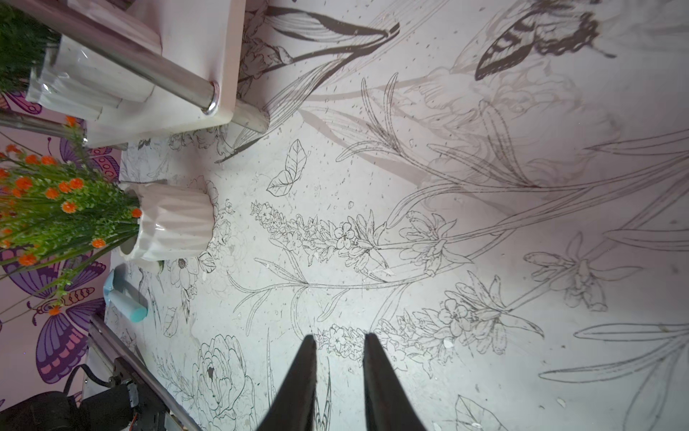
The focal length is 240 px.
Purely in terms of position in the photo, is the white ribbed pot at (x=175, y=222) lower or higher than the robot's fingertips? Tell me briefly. The white ribbed pot at (x=175, y=222) is higher in the photo.
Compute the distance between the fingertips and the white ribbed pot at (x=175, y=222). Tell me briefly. My estimate: 28.0 cm.
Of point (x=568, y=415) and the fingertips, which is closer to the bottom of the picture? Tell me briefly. Point (x=568, y=415) is closer to the bottom edge than the fingertips.
